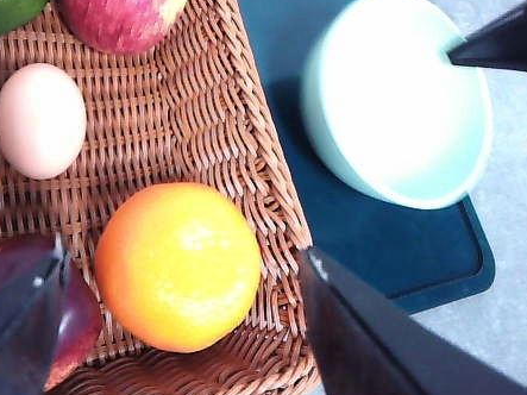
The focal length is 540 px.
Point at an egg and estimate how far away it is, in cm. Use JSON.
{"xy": [39, 117], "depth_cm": 25.8}
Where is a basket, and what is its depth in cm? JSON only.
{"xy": [177, 112], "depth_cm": 32.8}
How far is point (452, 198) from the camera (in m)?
0.33
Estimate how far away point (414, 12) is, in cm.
38.4
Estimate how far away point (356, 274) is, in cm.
35.1
